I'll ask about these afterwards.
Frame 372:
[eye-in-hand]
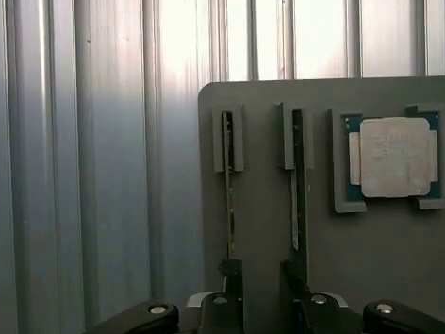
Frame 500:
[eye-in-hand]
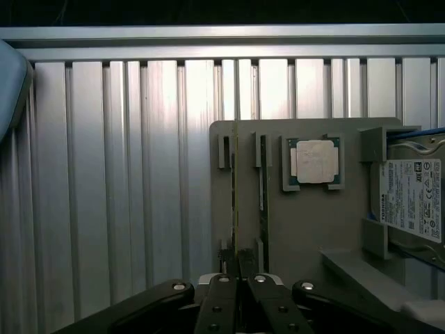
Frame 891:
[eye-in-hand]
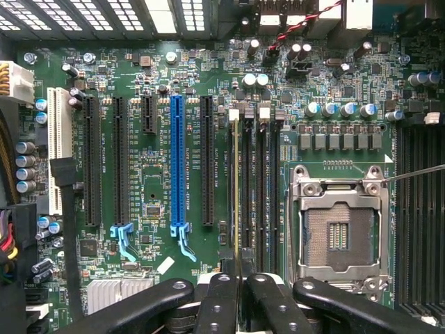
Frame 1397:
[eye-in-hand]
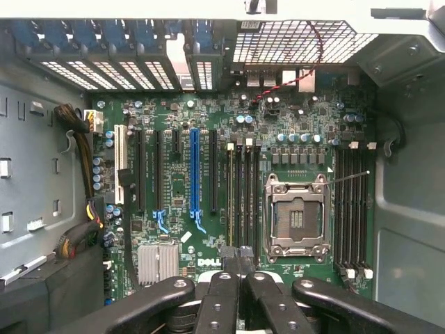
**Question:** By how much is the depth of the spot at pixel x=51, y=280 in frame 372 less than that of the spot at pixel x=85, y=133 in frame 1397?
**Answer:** 0.062 m

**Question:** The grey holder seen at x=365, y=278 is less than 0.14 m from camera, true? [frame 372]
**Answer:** no

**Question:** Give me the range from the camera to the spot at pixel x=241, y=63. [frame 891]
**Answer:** roughly 0.199 m

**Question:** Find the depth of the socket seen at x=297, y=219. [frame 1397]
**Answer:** roughly 0.314 m

